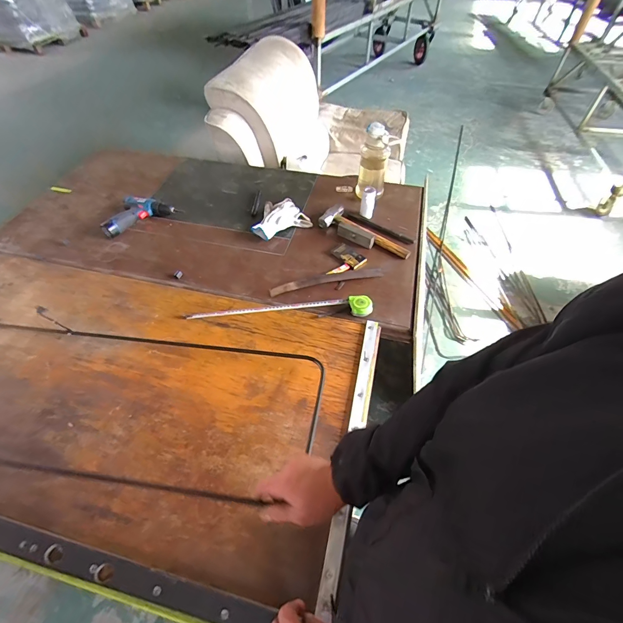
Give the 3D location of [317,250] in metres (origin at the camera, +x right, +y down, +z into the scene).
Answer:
(0.017, -0.186, 1.022)

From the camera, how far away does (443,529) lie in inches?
9.96

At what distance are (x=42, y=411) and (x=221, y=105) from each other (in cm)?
133.7

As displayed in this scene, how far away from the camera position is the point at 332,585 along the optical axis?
550mm

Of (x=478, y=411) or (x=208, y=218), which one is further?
(x=208, y=218)

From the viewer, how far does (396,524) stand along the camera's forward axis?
1.048 feet

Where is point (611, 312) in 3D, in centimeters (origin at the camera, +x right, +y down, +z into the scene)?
(20.2, 0.0, 22.5)

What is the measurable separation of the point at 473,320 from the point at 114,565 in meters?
1.759

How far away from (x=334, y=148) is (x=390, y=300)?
5.112ft

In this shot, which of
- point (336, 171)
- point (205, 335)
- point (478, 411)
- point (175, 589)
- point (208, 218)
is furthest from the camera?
point (336, 171)

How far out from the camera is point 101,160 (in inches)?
52.56

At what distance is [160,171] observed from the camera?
1.324 m

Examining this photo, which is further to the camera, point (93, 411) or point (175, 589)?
point (93, 411)

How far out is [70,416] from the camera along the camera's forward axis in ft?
2.364

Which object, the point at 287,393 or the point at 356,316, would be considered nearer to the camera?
the point at 287,393

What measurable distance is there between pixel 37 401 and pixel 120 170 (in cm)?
96.7

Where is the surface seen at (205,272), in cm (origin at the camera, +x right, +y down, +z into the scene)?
(-31.2, -11.5, 97.9)

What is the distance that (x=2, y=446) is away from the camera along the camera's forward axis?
0.691 metres

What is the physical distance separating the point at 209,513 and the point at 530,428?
1.994ft

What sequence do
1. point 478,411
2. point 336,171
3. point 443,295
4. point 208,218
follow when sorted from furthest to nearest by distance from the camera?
point 336,171
point 443,295
point 208,218
point 478,411

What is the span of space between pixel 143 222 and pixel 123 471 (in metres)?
0.801

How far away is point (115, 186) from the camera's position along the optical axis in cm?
126.4

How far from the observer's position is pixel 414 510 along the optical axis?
1.004 ft
